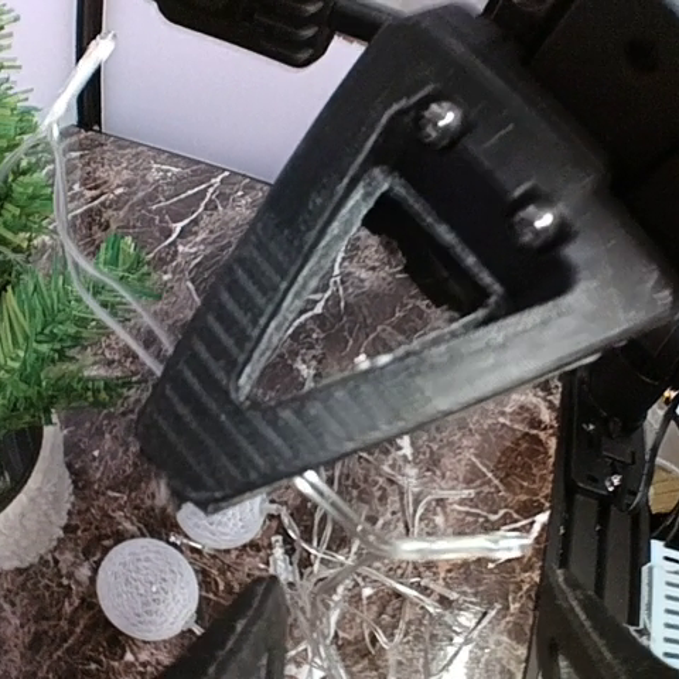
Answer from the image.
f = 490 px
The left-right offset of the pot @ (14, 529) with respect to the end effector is 7.2 in left.
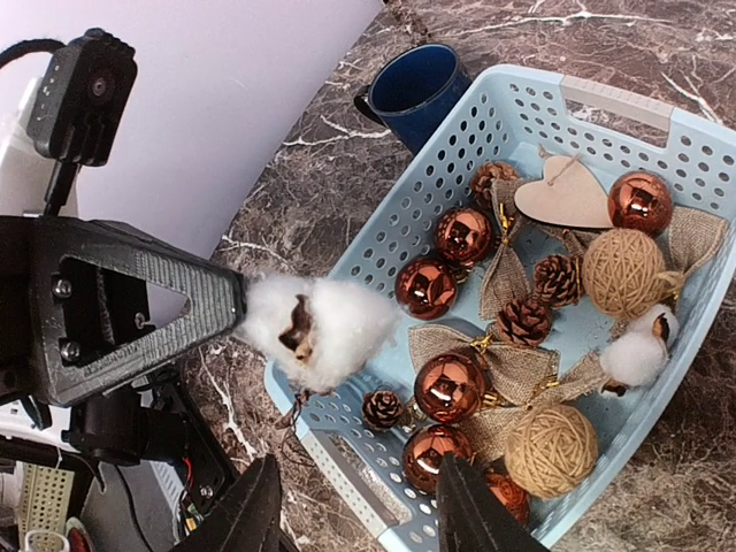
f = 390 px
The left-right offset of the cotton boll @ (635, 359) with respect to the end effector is 5.7 in right.
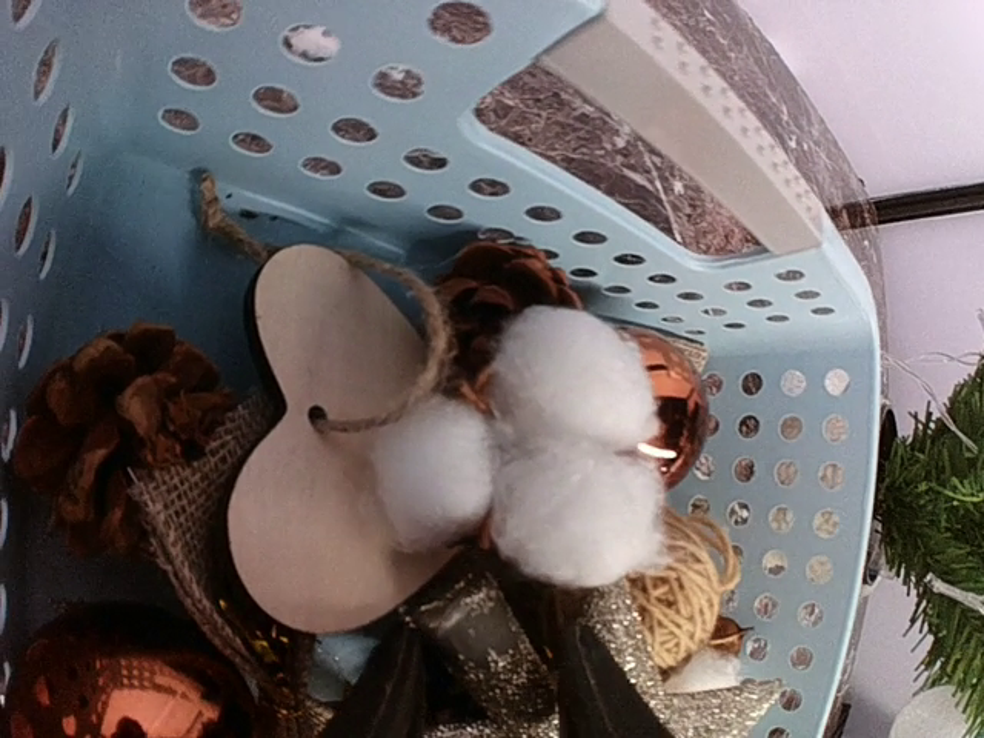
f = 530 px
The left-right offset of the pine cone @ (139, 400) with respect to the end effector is 2.1 in left.
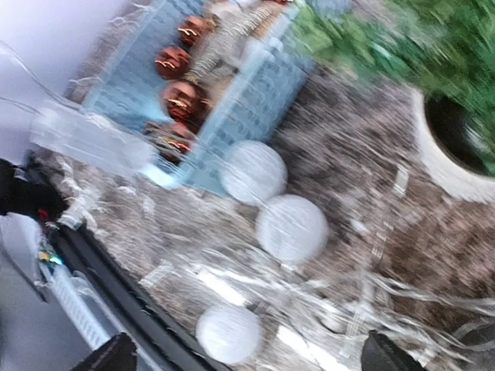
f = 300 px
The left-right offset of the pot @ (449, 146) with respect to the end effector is 5.1 in right.
